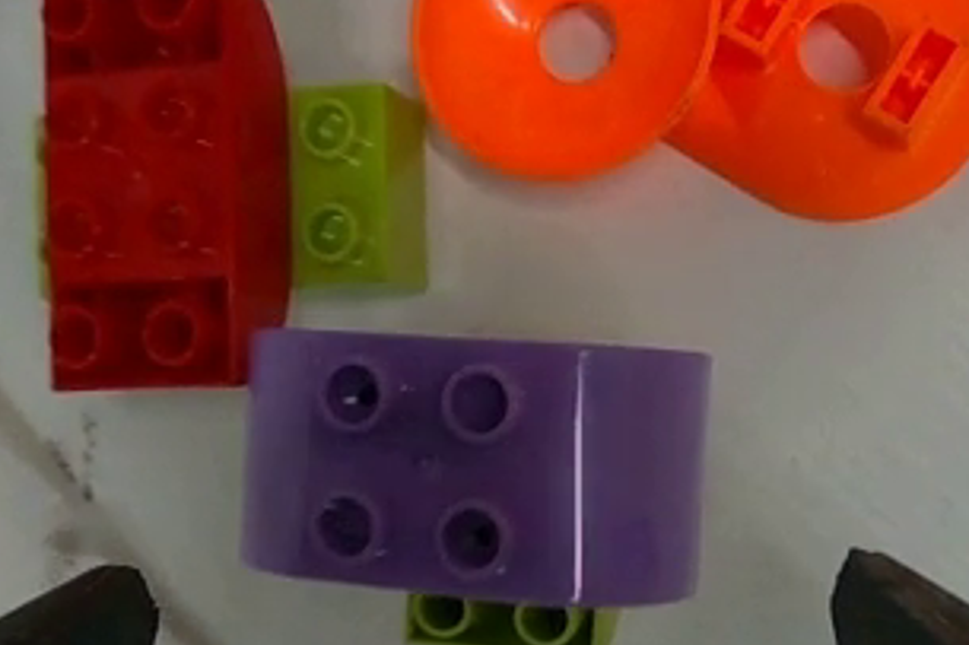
Query: Of the red brick at <163, 163> and the rounded purple brick at <471, 465>, how many sit further right in the photo than the rounded purple brick at <471, 465>: one or none?
Result: none
Query: After a left-right flip of the picture, where would the rounded purple brick at <471, 465> sit relative to the red brick at <163, 163>: right or left?
Result: left
